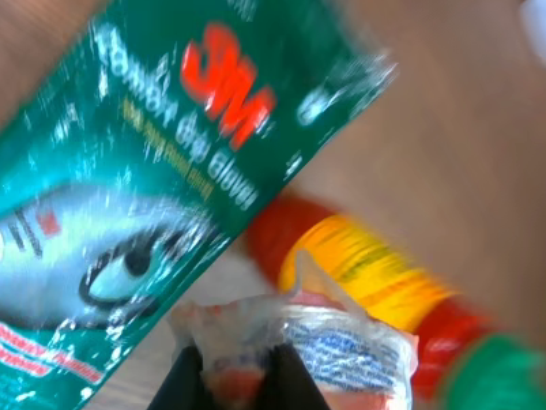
The scene depth at the sauce bottle at pixel column 387, row 288 is 21.0 centimetres.
The scene depth at the green glove packet at pixel column 116, row 199 is 20.8 centimetres.
The scene depth at the surface at column 409, row 169 is 35.0 centimetres.
The scene depth at the surface at column 131, row 219 is 21.6 centimetres.
